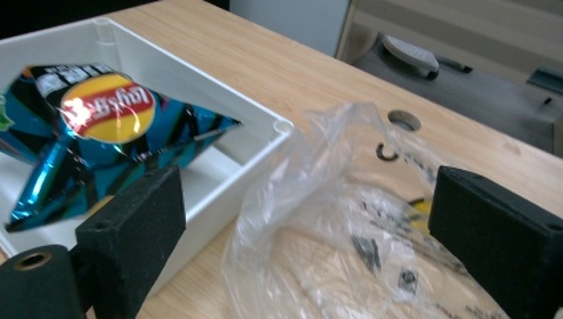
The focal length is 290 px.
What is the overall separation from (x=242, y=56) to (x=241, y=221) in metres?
0.362

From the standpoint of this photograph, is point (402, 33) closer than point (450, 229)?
No

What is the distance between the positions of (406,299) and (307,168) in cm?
14.1

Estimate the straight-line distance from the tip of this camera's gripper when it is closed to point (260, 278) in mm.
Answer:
156

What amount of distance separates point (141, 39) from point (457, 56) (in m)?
1.306

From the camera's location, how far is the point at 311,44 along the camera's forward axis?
155.7cm

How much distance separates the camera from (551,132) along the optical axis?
1.577m

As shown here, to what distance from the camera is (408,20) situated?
1.245 m

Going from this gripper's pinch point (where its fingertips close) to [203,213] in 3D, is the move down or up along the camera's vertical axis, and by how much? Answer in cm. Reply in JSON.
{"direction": "down", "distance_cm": 3.2}

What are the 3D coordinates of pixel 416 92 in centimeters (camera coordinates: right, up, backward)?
(78.5, 38.8, -167.1)

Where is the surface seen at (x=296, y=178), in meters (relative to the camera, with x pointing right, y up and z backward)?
(0.012, -0.015, -0.229)

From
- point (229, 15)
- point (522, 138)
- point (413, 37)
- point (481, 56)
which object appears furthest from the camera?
point (522, 138)

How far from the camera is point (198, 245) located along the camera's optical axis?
0.240 meters

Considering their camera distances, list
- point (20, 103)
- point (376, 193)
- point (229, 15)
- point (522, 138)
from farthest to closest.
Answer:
point (522, 138), point (229, 15), point (376, 193), point (20, 103)

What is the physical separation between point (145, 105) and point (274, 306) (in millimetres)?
184

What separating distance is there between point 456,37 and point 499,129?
0.669 m

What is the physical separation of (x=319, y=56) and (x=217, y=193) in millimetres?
402

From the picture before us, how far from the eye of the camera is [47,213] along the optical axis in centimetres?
17.8

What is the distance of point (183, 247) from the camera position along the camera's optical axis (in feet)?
0.708

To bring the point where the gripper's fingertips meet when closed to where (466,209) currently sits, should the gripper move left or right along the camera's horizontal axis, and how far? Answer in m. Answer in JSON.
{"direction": "right", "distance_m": 0.043}

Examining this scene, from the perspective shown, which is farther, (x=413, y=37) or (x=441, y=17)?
(x=413, y=37)

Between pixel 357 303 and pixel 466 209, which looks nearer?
pixel 466 209

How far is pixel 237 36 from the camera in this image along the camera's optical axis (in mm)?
537

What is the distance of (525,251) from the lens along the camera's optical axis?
64 millimetres

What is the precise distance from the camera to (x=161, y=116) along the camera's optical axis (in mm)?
220

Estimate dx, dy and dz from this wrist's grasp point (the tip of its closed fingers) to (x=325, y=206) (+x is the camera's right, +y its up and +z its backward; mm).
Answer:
(37, -42, -182)

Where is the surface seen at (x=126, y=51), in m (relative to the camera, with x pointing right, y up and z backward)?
(-0.191, 0.134, -0.356)
